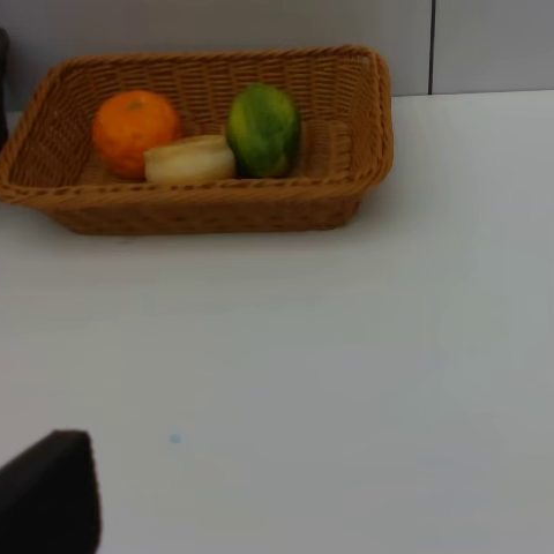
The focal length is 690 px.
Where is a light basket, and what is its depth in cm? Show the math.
Position in the image: (193, 208)
Endpoints: (1, 151), (393, 135)
Apparent size = √((393 − 1)² + (151 − 135)²) = 392 px
Physical size ≈ 30.1 cm
Depth = focal length × physical size / apparent size = 690 × 30.1 / 392 = 53.0 cm
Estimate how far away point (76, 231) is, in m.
0.566
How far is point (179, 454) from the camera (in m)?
0.425
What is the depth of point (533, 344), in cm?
46.7
